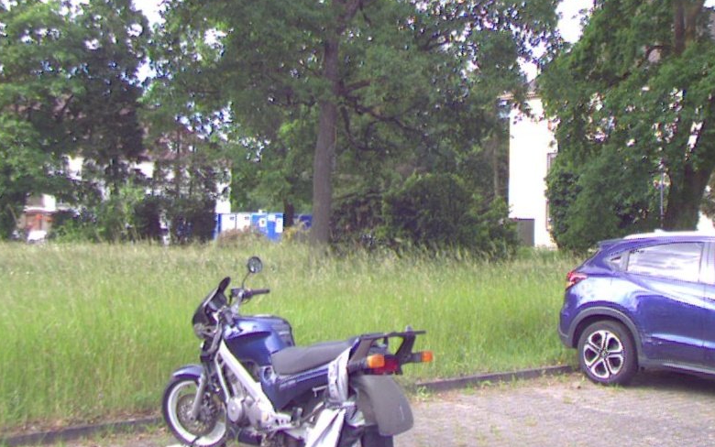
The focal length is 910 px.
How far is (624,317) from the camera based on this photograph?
9.58m

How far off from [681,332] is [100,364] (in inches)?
215

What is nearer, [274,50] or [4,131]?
[274,50]

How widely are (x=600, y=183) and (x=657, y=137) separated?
3.85 metres

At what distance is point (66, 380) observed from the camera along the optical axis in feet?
22.0

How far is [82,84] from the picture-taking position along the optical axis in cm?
5268

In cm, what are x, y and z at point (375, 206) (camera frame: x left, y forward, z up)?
(-68, 3627, 66)

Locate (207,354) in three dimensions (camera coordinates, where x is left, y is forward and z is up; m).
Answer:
(0.97, 5.82, -0.82)

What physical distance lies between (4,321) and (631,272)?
19.9 feet

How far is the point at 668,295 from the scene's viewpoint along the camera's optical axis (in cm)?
904

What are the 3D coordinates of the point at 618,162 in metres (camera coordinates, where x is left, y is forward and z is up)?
(-8.49, 30.09, 1.90)

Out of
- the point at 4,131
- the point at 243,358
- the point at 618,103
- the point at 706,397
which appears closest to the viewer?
the point at 243,358

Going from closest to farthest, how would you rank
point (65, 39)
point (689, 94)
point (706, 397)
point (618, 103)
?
point (706, 397) → point (689, 94) → point (618, 103) → point (65, 39)

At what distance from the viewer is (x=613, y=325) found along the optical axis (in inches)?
373

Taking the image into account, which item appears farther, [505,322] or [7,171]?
[7,171]

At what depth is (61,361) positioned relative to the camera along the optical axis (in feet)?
22.6

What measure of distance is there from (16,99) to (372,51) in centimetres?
3001

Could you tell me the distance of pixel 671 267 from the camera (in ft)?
31.8

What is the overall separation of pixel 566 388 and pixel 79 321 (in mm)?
4723

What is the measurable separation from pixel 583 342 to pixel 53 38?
4396 cm

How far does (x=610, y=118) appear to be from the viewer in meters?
36.8

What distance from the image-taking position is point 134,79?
5221 cm

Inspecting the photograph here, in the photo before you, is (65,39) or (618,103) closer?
(618,103)
